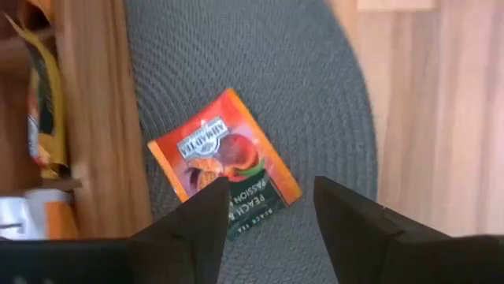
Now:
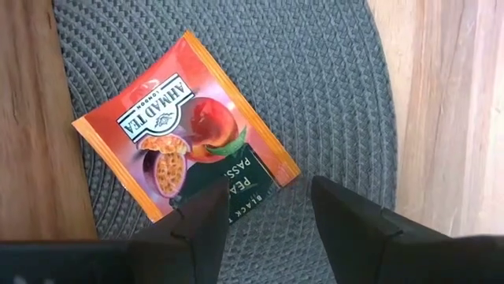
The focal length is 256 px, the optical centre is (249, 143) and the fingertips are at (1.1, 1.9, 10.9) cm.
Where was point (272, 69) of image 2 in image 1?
[284, 110]
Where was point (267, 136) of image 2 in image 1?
[278, 164]
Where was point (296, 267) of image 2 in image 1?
[297, 260]
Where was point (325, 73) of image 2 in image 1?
[324, 114]
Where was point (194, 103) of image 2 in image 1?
[229, 138]
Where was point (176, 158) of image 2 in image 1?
[213, 175]
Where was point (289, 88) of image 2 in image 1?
[296, 125]
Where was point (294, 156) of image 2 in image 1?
[297, 180]
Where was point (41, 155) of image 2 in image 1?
[123, 165]
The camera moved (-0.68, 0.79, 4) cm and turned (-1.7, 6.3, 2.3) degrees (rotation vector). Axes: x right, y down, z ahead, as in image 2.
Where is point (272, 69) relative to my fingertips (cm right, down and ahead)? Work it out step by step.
Match in image 1: (284, 110)
Lens distortion: small
Without the rotation = (284, 110) rotated by (1.7, -6.3, -2.3) degrees = (254, 102)
Shift in y = 102 - 69 = 33 px
Pixels from centre = 102 - 143 = -41 px
Depth = (focal length * move down - pixels from centre * move ahead) / shift = (256 * 0.79 - (-41) * 4) / 33 = (202.24 - (-164)) / 33 = 366.24 / 33 = 11.1 cm
Right of the camera = (x - centre x) * depth / focal length = (272 - 249) * 11.1 / 256 = 1.0 cm
Down from the camera = (y - centre y) * depth / focal length = (69 - 143) * 11.1 / 256 = -3.2 cm
Offset = (right, down, depth) - fingertips = (1.0, -3.2, 11.1) - (1.1, 1.9, 10.9) = (-0.1, -5.1, 0.2) cm
Would closing now pinch that exact spot? no
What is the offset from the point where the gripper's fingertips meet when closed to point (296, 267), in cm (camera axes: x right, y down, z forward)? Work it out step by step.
Match in image 1: (297, 260)
Lens distortion: small
Without the rotation = (297, 260) rotated by (1.7, -6.3, -2.3) degrees = (272, 248)
Shift in x = 272 - 296 = -24 px
Pixels from centre = 272 - 249 = 23 px
Depth = (focal length * move right - pixels from centre * move ahead) / shift = (256 * (-0.68) - 23 * 4) / (-24) = (-174.08 - 92) / (-24) = -266.08 / (-24) = 11.1 cm
Right of the camera = (x - centre x) * depth / focal length = (296 - 249) * 11.1 / 256 = 2.0 cm
Down from the camera = (y - centre y) * depth / focal length = (267 - 143) * 11.1 / 256 = 5.4 cm
Offset = (right, down, depth) - fingertips = (2.0, 5.4, 11.1) - (1.1, 1.9, 10.9) = (0.9, 3.5, 0.2) cm
Would closing now pinch that exact spot? no
